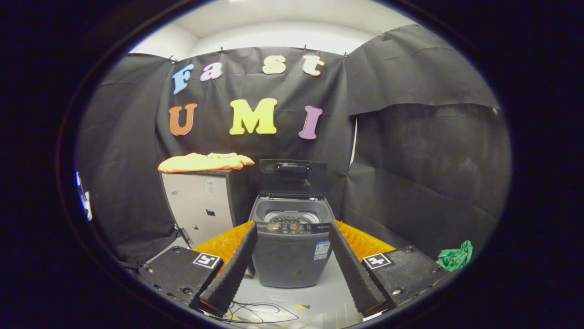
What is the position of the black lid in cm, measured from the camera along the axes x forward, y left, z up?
(81.4, -0.6, -7.0)
